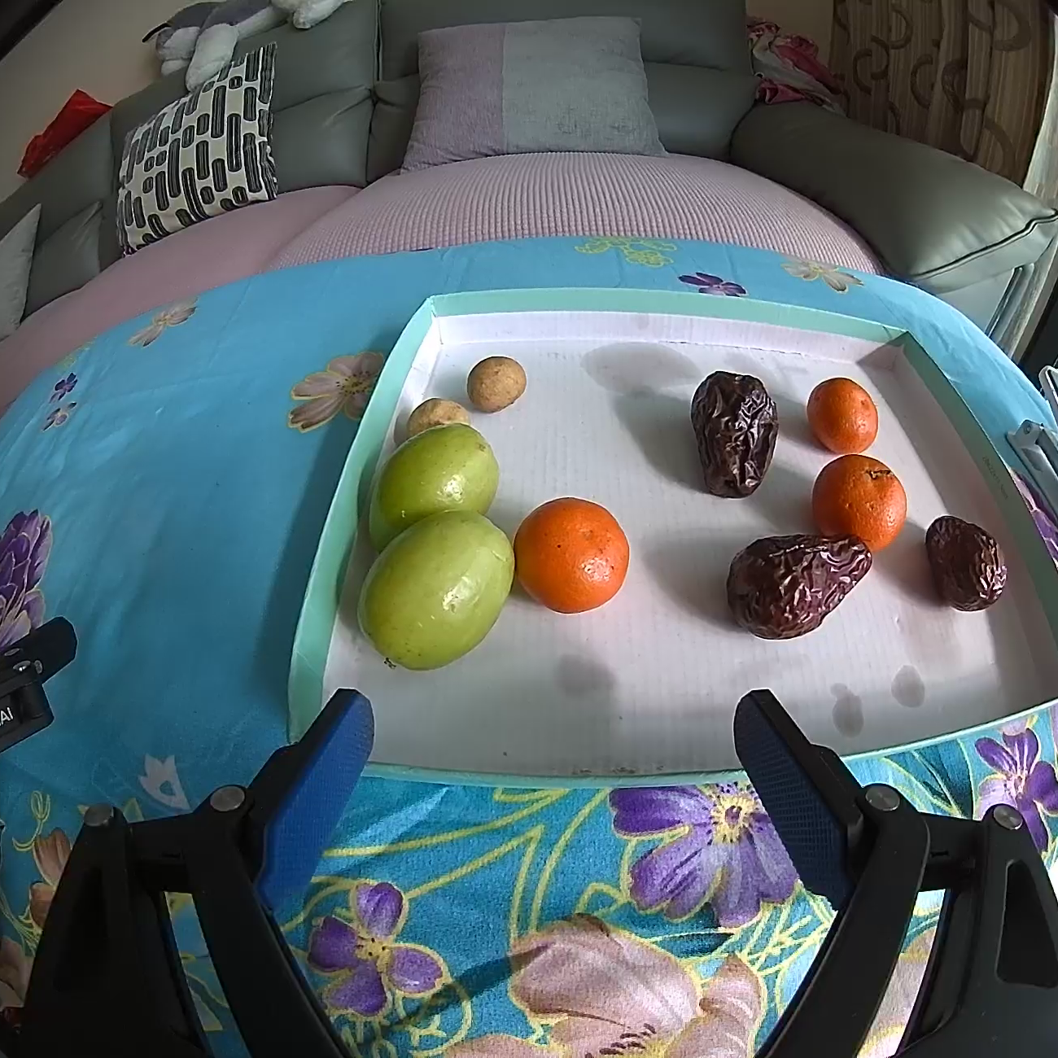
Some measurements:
Answer right or left: where is the tray at column 622, row 692 relative to the wrinkled dark brown date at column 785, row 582 in the photo? -> Left.
Moving the large orange at column 573, row 553 toward the wrinkled dark brown date: is that a move to the left or to the right in this view? -> Right.
In the picture, would the tray at column 622, row 692 be moved right or left to get to the smaller orange at column 839, row 409? -> Right.
vertically in the picture, does the smaller orange at column 839, row 409 go down or up to reach the tray at column 622, row 692? -> Down.
Hey, can you tell me if the large orange at column 573, row 553 is narrower than 0.01 m? True or false? -> False.
